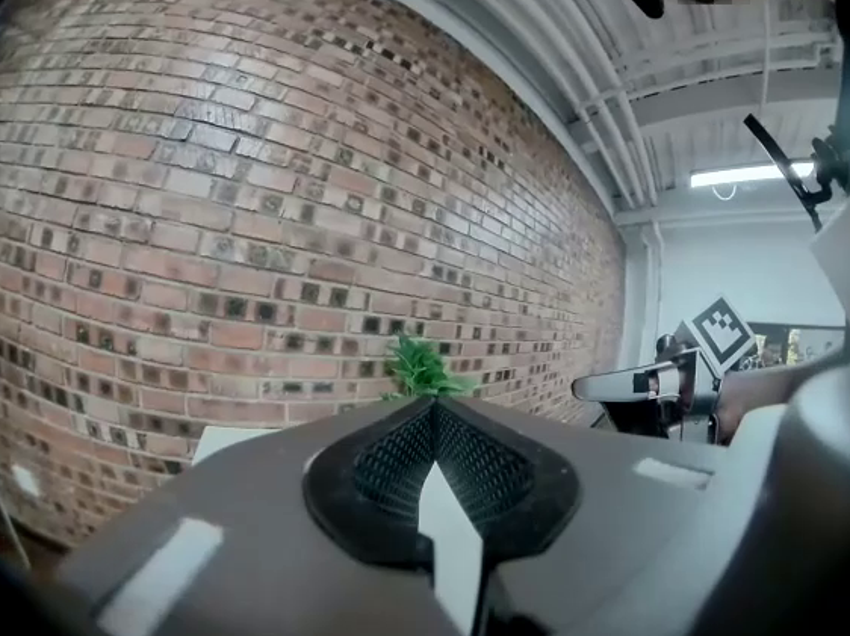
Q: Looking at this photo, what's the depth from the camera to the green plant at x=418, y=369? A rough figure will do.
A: 52 cm.
